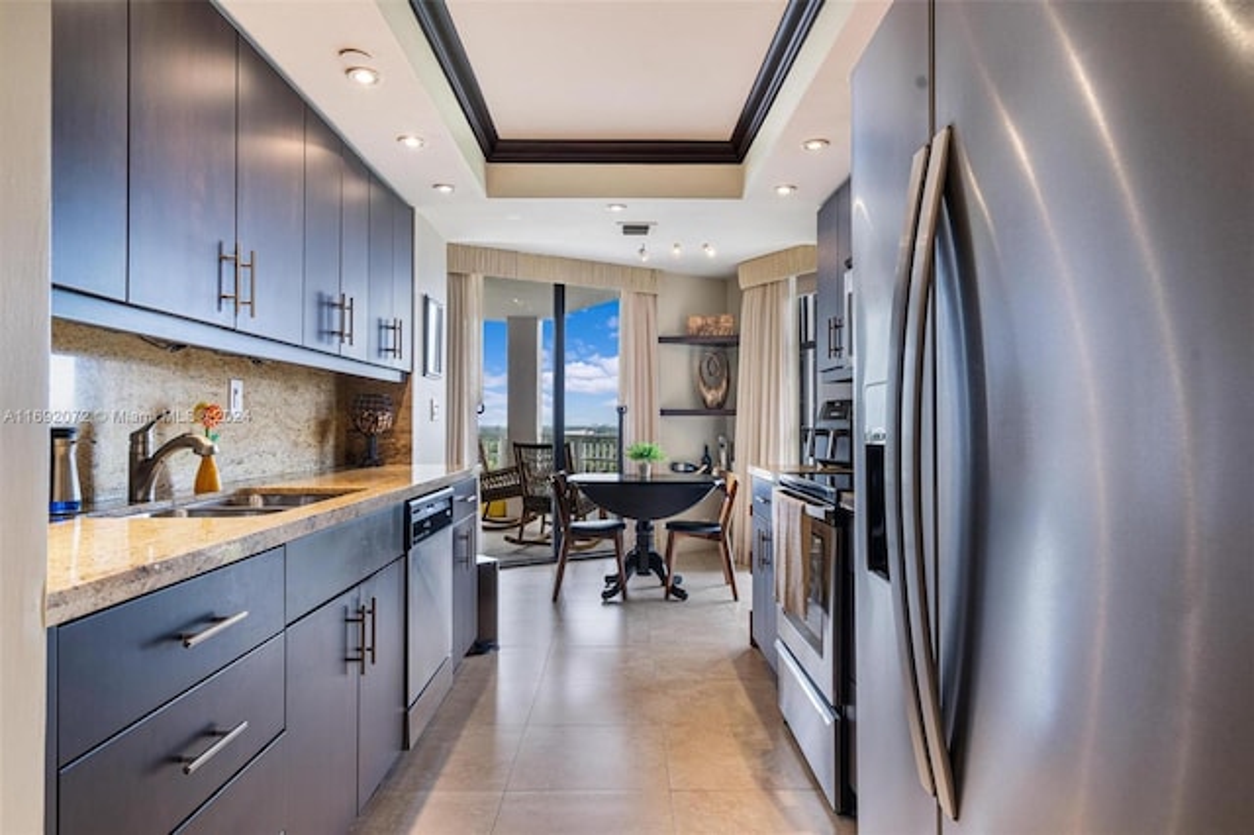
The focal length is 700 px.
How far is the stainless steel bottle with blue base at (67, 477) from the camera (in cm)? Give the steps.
Edges: (65, 425), (65, 517)
Real size ≈ 21.6 cm
Size in the image = 517 - 425 = 92 px
Depth = focal length * real size / size in the image = 700 * 21.6 / 92 = 164.3 cm
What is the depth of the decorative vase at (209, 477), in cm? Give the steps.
Edges: (207, 455), (207, 494)
Real size ≈ 12.7 cm
Size in the image = 494 - 455 = 39 px
Depth = focal length * real size / size in the image = 700 * 12.7 / 39 = 227.9 cm
